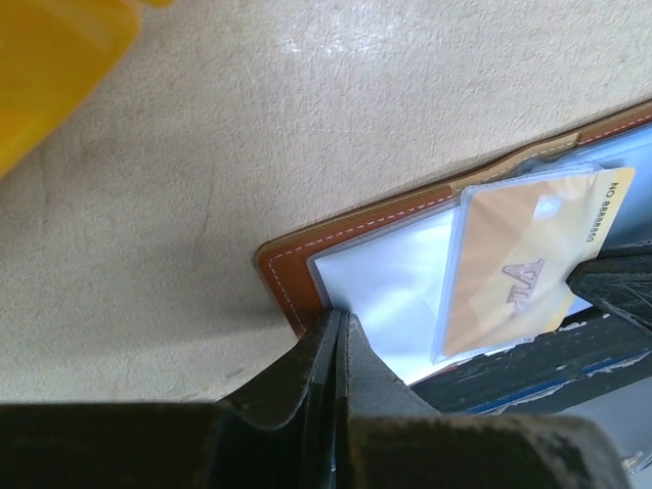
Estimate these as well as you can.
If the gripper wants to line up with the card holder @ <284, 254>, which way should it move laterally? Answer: left
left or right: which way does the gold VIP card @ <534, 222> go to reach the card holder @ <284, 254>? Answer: left
